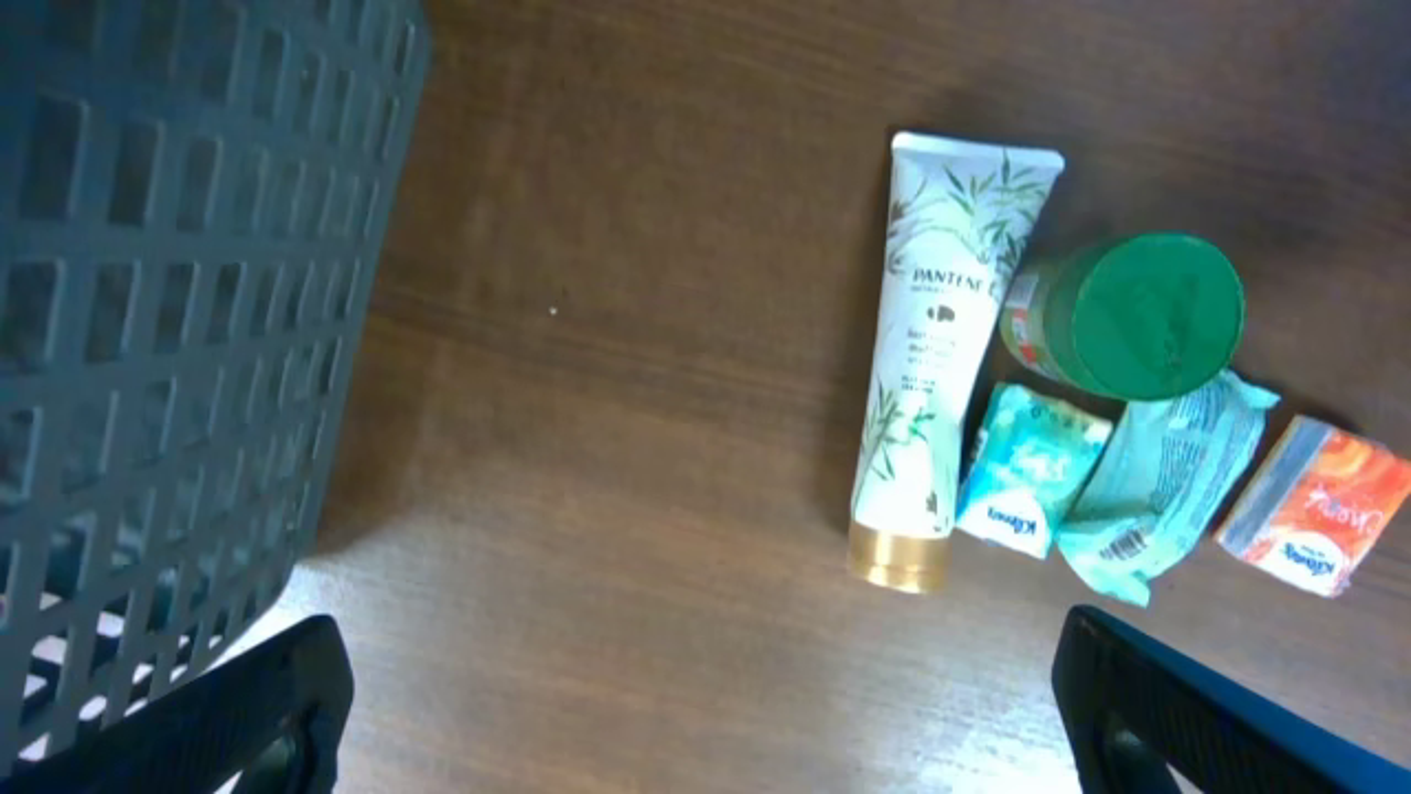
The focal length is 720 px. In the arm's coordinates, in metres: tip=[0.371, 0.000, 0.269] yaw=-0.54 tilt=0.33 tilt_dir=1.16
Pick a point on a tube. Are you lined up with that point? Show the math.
Tube: at (973, 188)
Going straight down, the gripper lands at: (730, 392)
Offset right in the picture ≈ 0.110 m
Offset up in the picture ≈ 0.099 m
Picture right, in the arm's axes = (cos(yaw), sin(yaw)) = (cos(-0.54), sin(-0.54)) = (0.858, -0.514)
Picture up, in the arm's axes = (-sin(yaw), cos(yaw)) = (0.514, 0.858)
Move = offset right · picture right + offset up · picture up = 0.110 · (0.858, -0.514) + 0.099 · (0.514, 0.858) = (0.145, 0.028) m
Target = tip + move = (0.371, 0.000) + (0.145, 0.028) = (0.516, 0.028) m
Length of the move = √(0.145² + 0.028²) = 0.148 m
Lined up (within 0.02 m)? 0.148 ≥ 0.02, so no
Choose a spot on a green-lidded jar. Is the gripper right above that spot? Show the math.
Green-lidded jar: at (1125, 312)
Going straight down, the gripper lands at: (730, 392)
Offset right in the picture ≈ 0.152 m
Offset up in the picture ≈ 0.043 m
Picture right, in the arm's axes = (cos(yaw), sin(yaw)) = (cos(-0.54), sin(-0.54)) = (0.858, -0.514)
Picture up, in the arm's axes = (-sin(yaw), cos(yaw)) = (0.514, 0.858)
Move = offset right · picture right + offset up · picture up = 0.152 · (0.858, -0.514) + 0.043 · (0.514, 0.858) = (0.153, -0.041) m
Target = tip + move = (0.371, 0.000) + (0.153, -0.041) = (0.524, -0.041) m
Length of the move = √(0.153² + (-0.041)²) = 0.158 m
Lined up (within 0.02 m)? 0.158 ≥ 0.02, so no
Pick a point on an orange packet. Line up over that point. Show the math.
Orange packet: at (1326, 495)
Going straight down, the gripper lands at: (730, 392)
Offset right in the picture ≈ 0.281 m
Offset up in the picture ≈ -0.041 m
Picture right, in the arm's axes = (cos(yaw), sin(yaw)) = (cos(-0.54), sin(-0.54)) = (0.858, -0.514)
Picture up, in the arm's axes = (-sin(yaw), cos(yaw)) = (0.514, 0.858)
Move = offset right · picture right + offset up · picture up = 0.281 · (0.858, -0.514) + (-0.041) · (0.514, 0.858) = (0.220, -0.180) m
Target = tip + move = (0.371, 0.000) + (0.220, -0.180) = (0.591, -0.180) m
Length of the move = √(0.220² + (-0.180)²) = 0.284 m
Lined up before moving (within 0.02 m)? 0.284 ≥ 0.02, so no
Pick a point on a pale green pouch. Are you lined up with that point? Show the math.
Pale green pouch: at (1182, 444)
Going straight down, the gripper lands at: (730, 392)
Offset right in the picture ≈ 0.209 m
Offset up in the picture ≈ -0.017 m
Picture right, in the arm's axes = (cos(yaw), sin(yaw)) = (cos(-0.54), sin(-0.54)) = (0.858, -0.514)
Picture up, in the arm's axes = (-sin(yaw), cos(yaw)) = (0.514, 0.858)
Move = offset right · picture right + offset up · picture up = 0.209 · (0.858, -0.514) + (-0.017) · (0.514, 0.858) = (0.171, -0.122) m
Target = tip + move = (0.371, 0.000) + (0.171, -0.122) = (0.542, -0.122) m
Length of the move = √(0.171² + (-0.122)²) = 0.210 m
Lined up (within 0.02 m)? 0.210 ≥ 0.02, so no
